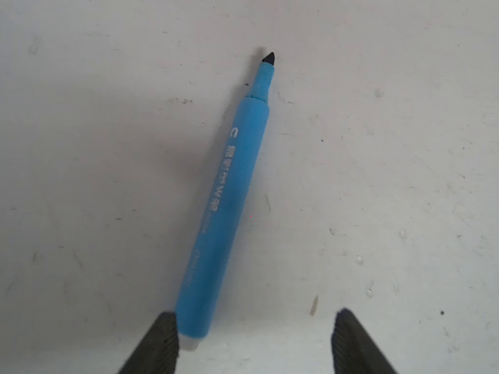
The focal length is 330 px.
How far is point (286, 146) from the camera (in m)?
0.16
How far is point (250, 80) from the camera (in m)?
0.16
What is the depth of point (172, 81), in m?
0.15
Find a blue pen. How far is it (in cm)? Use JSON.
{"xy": [205, 269], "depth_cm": 12.7}
